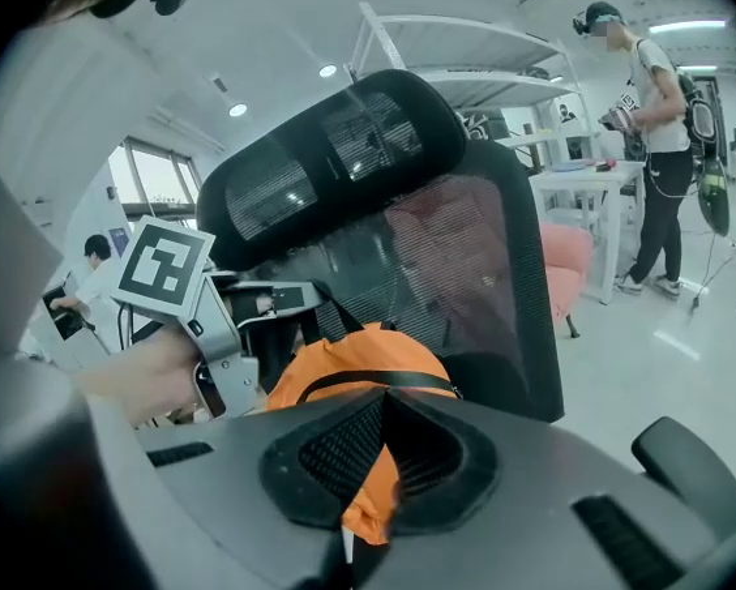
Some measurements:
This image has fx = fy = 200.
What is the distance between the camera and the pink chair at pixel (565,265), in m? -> 0.563 metres
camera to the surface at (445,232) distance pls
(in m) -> 0.252 metres
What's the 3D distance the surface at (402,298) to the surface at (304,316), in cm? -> 14.3 centimetres
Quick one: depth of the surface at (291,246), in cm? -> 28.6 centimetres
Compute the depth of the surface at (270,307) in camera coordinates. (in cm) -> 15.1 centimetres
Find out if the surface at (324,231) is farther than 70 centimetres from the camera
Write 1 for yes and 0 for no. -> 0
